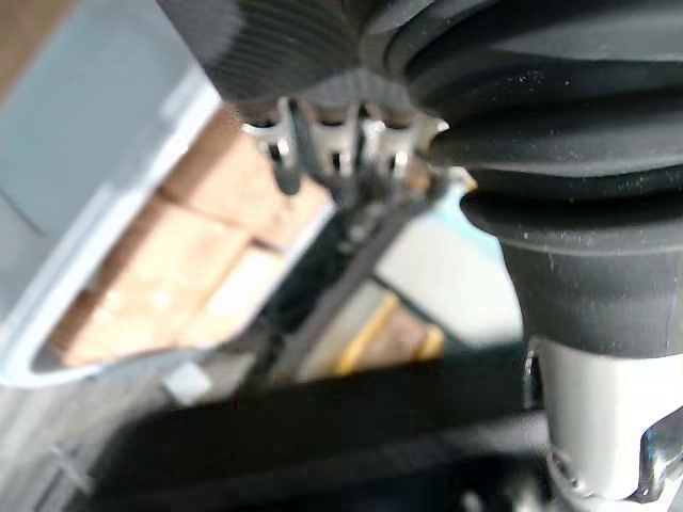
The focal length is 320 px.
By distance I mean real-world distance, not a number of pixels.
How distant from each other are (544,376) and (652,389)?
0.081 feet

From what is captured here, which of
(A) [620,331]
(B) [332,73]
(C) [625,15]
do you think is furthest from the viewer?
(B) [332,73]

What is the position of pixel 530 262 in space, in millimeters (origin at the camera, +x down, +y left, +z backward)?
(-1, -39, -71)

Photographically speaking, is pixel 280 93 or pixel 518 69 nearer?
pixel 518 69

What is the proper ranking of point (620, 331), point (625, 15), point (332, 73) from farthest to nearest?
1. point (332, 73)
2. point (620, 331)
3. point (625, 15)

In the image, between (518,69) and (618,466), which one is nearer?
(518,69)

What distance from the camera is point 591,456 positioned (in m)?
0.095

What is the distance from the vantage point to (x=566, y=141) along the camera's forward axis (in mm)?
51

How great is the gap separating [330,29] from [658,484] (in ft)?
0.488

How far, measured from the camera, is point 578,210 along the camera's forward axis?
60 mm

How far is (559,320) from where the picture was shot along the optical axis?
76mm

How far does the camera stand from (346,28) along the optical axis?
72 millimetres

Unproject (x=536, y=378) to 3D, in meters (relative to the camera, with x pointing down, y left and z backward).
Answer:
(0.041, -0.067, -0.118)

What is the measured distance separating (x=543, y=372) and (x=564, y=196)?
0.059 metres

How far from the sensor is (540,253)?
6.7cm

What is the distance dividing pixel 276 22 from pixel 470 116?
0.051m

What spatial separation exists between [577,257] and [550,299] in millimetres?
14

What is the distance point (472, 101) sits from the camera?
0.203 ft

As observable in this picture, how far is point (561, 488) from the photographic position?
4.26 inches

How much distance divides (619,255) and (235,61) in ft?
0.330

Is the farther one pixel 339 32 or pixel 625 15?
pixel 339 32

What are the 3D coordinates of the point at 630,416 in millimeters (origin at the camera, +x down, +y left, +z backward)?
(38, -70, -82)

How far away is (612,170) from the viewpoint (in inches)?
2.04
